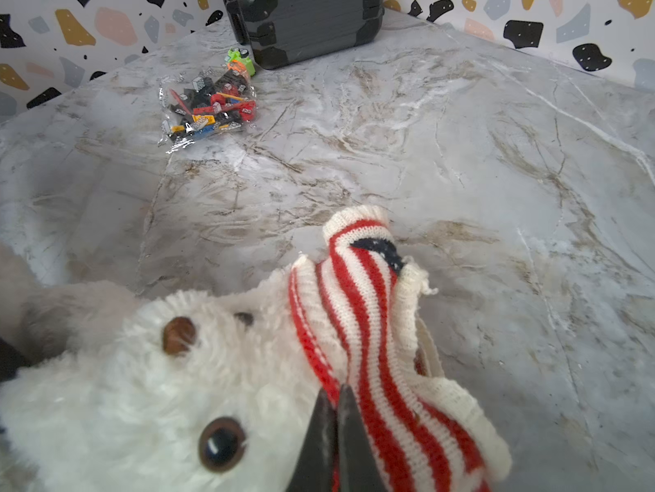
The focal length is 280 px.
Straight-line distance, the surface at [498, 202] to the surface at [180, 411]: 294 mm.
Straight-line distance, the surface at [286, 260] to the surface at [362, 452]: 205 mm.
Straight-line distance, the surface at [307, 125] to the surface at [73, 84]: 490 mm.
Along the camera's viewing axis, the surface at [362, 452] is 66 mm out.
